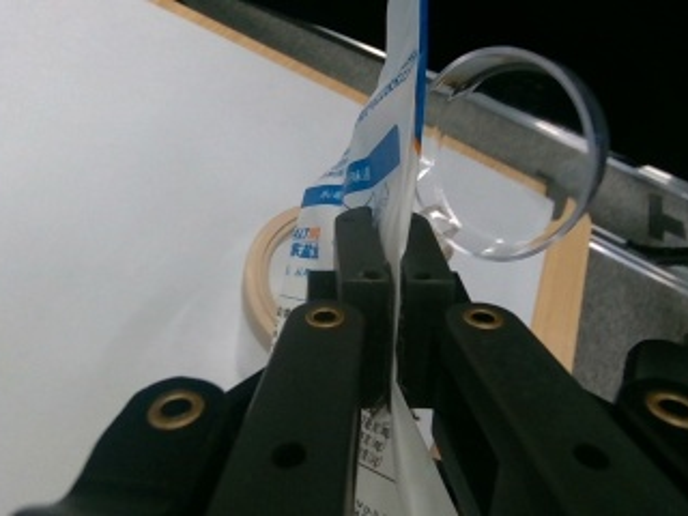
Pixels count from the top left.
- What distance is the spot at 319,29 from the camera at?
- Approximately 53 in.
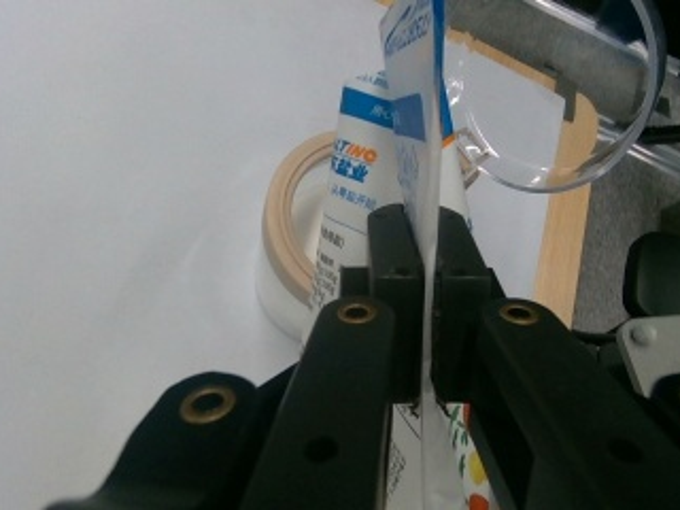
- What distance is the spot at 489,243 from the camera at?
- Approximately 12 in.
